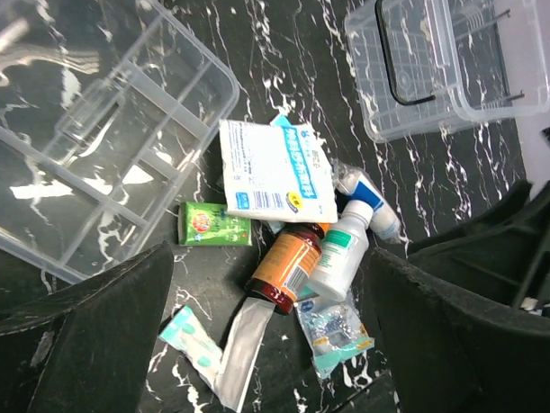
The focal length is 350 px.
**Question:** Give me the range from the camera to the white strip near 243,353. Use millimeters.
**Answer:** 287

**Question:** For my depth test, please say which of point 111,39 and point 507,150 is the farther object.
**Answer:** point 507,150

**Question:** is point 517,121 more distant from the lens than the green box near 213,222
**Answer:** yes

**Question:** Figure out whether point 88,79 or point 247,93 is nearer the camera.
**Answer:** point 88,79

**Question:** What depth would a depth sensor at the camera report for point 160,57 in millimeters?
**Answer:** 292

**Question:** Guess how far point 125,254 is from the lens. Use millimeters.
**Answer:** 264

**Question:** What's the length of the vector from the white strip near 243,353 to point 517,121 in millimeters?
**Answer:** 668

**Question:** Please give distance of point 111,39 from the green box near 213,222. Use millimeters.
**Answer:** 163

